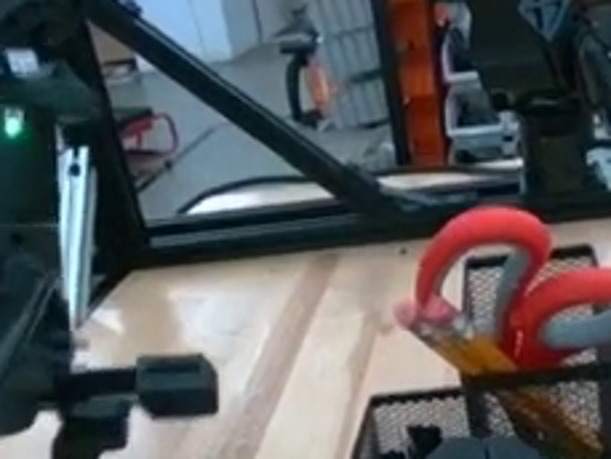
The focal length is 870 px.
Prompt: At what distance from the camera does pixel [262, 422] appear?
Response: 18 in

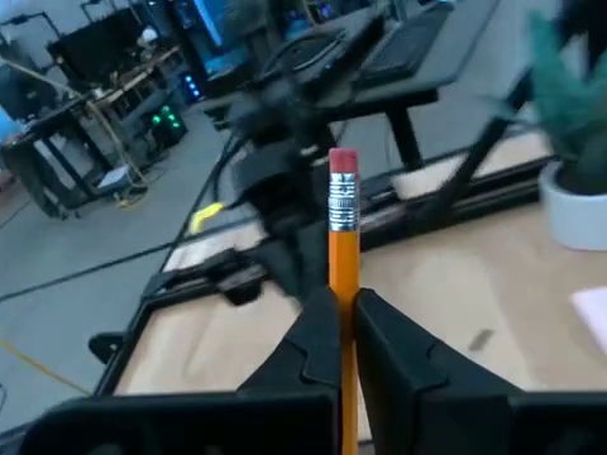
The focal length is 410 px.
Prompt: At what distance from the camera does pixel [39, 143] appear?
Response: 156 in

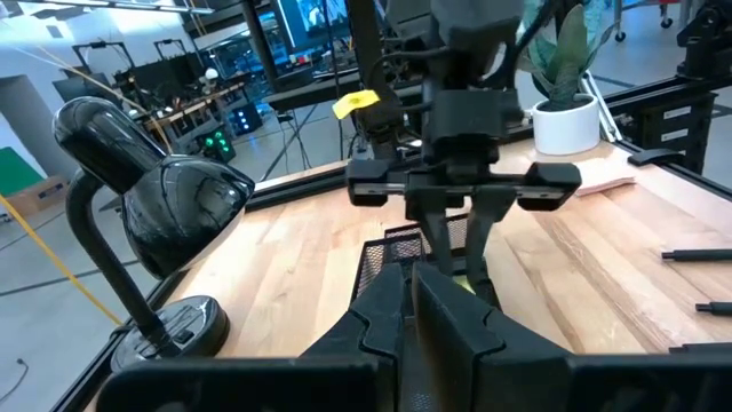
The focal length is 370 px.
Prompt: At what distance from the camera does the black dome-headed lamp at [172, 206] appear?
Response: 13 in

